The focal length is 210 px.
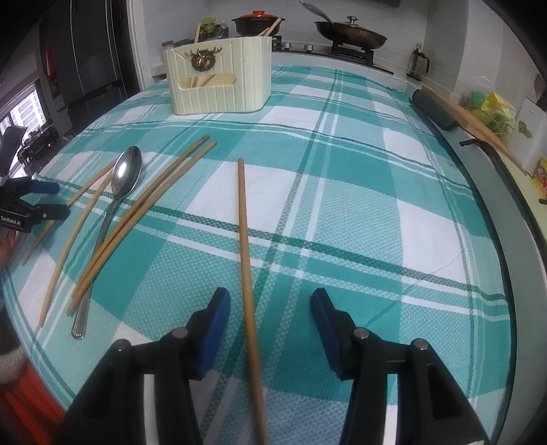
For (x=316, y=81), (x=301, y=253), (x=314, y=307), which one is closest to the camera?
(x=314, y=307)

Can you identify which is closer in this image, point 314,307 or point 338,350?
point 338,350

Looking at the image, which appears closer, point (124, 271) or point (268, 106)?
point (124, 271)

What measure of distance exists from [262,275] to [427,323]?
0.395 feet

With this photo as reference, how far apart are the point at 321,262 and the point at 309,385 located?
78 mm

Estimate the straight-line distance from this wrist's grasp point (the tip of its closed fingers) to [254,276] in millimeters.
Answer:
16

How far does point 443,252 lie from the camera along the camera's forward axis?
0.449ft

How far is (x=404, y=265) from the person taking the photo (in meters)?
0.132

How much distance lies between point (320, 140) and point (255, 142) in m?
0.077

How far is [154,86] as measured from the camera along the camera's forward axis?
49.3 cm

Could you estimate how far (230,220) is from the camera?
0.156m

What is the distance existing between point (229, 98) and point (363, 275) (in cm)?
28.9

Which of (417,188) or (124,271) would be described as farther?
(417,188)

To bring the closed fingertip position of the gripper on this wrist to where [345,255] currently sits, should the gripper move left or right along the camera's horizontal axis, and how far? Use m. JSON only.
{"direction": "right", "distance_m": 0.051}

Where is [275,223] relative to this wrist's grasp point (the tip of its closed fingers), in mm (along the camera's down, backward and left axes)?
(-47, -25, -3)

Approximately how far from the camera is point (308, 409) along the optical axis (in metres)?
0.082

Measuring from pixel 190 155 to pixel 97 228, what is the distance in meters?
0.126

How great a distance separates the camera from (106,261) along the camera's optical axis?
131 mm

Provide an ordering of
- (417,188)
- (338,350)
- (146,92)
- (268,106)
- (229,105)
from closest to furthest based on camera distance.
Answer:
(338,350), (417,188), (229,105), (268,106), (146,92)

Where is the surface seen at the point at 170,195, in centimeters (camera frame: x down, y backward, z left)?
(-3.7, -17.2, 8.9)

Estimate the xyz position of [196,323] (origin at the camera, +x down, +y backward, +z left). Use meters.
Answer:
(0.037, -0.080, 0.031)

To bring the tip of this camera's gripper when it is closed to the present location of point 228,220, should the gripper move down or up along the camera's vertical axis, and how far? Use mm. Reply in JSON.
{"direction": "up", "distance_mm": 49}

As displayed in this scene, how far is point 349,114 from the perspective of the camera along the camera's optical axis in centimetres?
28.6

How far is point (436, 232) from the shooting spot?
150 millimetres

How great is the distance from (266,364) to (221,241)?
0.284 ft

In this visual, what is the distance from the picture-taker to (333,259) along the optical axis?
13.7cm

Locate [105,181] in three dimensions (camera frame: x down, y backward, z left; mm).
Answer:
(-64, -183, 190)
